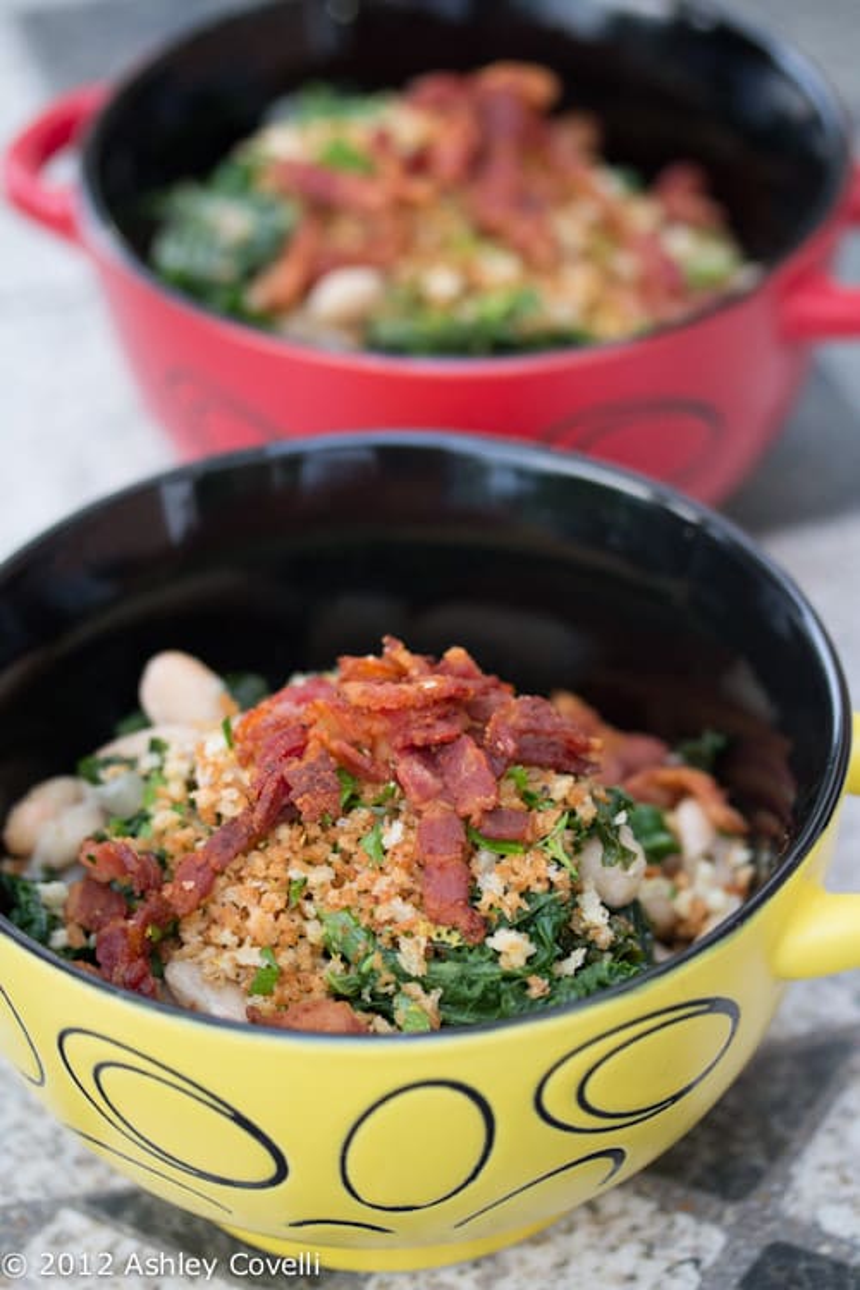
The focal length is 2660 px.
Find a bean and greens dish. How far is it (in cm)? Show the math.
Pixel: (444, 222)
Endpoints: (150, 212), (738, 243)
Apparent size = sqrt((738 - 150)**2 + (243 - 212)**2) = 589 px
Physical size ~ 12.5 cm
Distance = focal length * physical size / apparent size = 2660 * 12.5 / 589 = 56.5 cm
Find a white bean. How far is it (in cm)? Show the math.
Pixel: (181, 690)
Endpoints: (143, 675), (227, 709)
Apparent size = sqrt((227 - 143)**2 + (709 - 675)**2) = 91 px
Physical size ~ 1.5 cm
Distance = focal length * physical size / apparent size = 2660 * 1.5 / 91 = 43.8 cm
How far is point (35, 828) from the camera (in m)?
0.420
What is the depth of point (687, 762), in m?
0.447
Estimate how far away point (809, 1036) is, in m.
0.437
